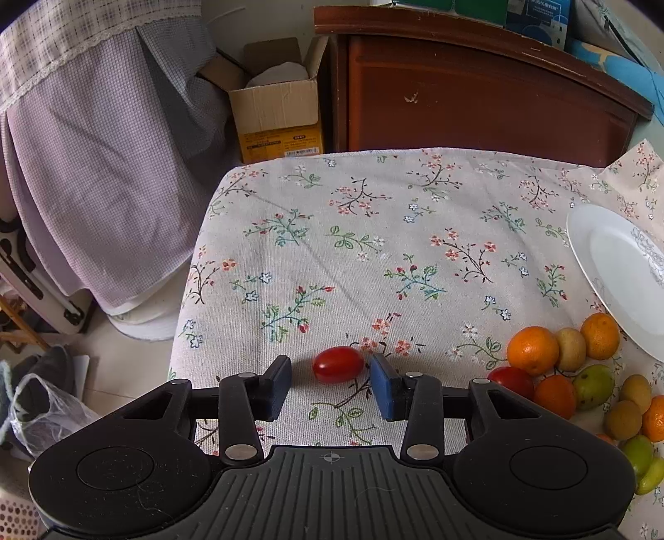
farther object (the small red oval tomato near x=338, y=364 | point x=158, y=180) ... point x=158, y=180
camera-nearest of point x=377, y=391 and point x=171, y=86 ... point x=377, y=391
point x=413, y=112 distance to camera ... 28.2 cm
